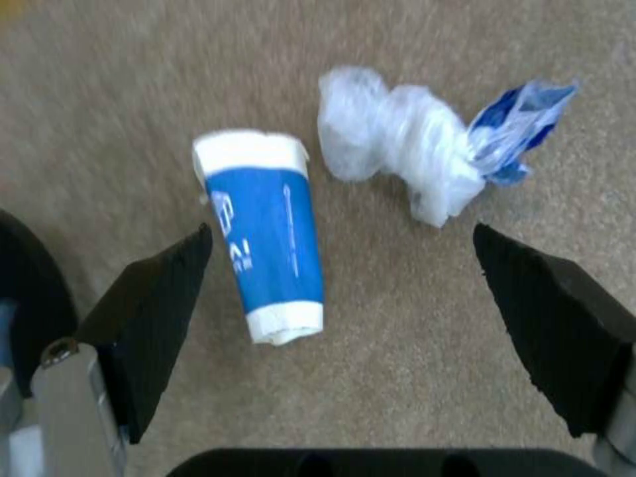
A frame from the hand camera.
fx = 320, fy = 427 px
The distance from the camera to the spot at pixel x=419, y=354 is 26.3 cm.
Comparing how far the spot at pixel x=377, y=365 and the spot at pixel x=451, y=138 are from the camera, the farther is the spot at pixel x=377, y=365.
The distance from the camera to the spot at pixel x=456, y=35 comes out to 29.2 cm.
In camera coordinates, the spot at pixel x=490, y=322 has a depth of 25.6 cm.
The distance between the lens and the spot at pixel x=163, y=241 is 31.8 cm.
The straight-line distance between the spot at pixel x=490, y=322 and the spot at pixel x=451, y=138 is 11.6 cm.
